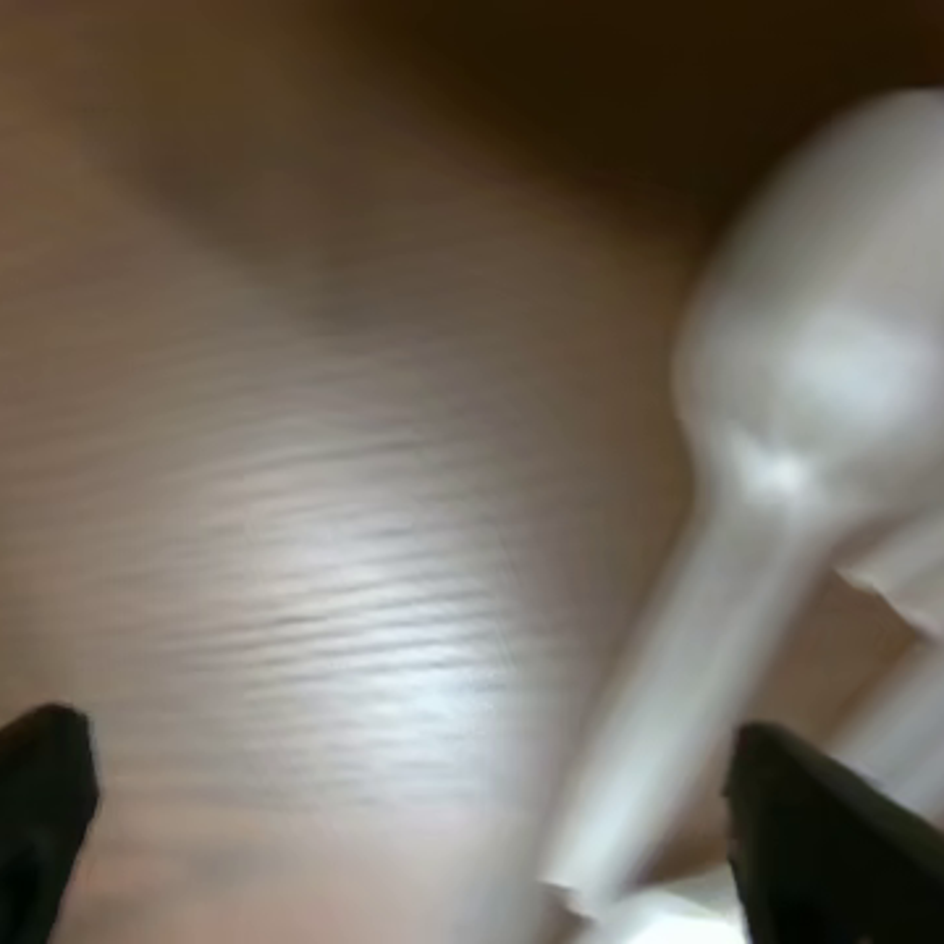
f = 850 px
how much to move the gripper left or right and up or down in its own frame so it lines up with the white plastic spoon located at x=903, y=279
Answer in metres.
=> Move 0.083 metres to the right and 0.041 metres up.
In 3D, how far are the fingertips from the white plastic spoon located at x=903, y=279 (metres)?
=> Close to 0.116 metres.
